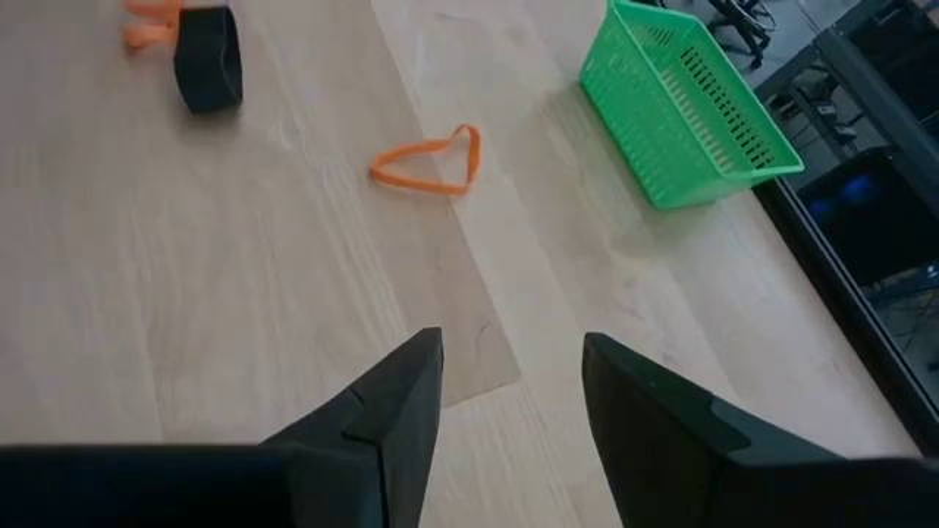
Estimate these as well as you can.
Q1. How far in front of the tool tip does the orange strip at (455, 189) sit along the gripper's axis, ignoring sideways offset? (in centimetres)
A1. 15.6 cm.

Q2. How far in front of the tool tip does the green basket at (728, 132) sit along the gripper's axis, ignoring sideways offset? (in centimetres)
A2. 28.7 cm.

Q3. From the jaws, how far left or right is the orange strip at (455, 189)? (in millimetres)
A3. 20 mm to the left.

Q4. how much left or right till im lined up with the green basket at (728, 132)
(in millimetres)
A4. 189 mm to the right.

